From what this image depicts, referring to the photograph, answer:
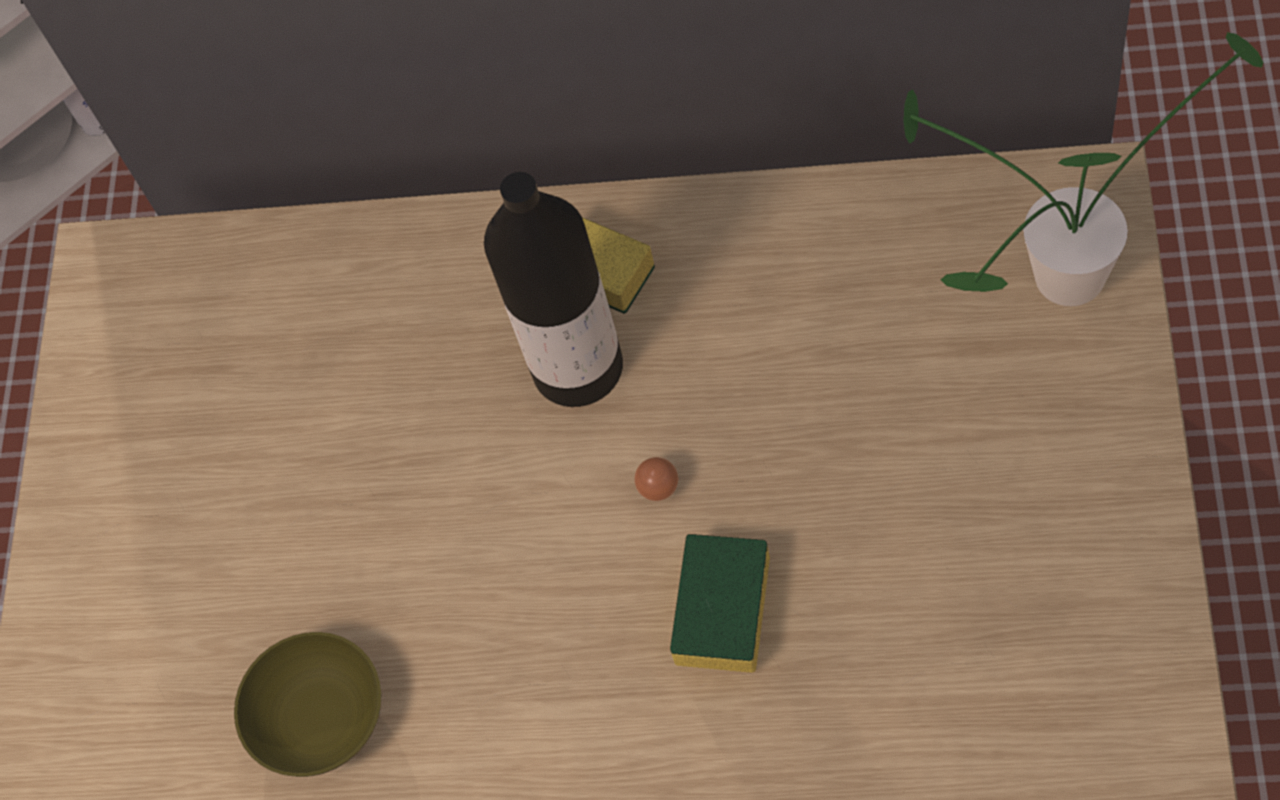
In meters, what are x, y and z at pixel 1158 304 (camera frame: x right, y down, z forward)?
(0.478, -0.088, 1.880)

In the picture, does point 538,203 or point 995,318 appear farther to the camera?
point 995,318

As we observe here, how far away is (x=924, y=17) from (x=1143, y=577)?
2.128 feet

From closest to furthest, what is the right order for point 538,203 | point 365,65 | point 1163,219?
1. point 538,203
2. point 365,65
3. point 1163,219

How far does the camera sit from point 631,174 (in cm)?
233.9

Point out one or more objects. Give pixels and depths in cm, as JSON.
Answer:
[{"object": "ball", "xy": [656, 479], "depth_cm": 182.3}, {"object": "sponge", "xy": [720, 603], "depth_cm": 176.3}]

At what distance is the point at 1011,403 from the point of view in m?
1.85

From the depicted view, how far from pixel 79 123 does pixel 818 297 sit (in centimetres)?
157.4

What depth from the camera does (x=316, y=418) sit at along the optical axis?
194.0 cm

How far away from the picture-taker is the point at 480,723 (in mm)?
1780

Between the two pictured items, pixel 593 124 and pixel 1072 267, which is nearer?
pixel 1072 267

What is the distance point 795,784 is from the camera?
172.0 cm

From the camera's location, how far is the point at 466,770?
1.76 m

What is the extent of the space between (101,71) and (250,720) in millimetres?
766

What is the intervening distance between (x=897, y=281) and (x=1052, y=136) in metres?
0.45

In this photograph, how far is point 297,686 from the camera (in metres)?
1.81

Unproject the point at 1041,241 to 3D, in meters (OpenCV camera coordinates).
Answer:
(0.361, -0.142, 1.832)

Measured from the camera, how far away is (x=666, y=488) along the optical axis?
182.7 centimetres
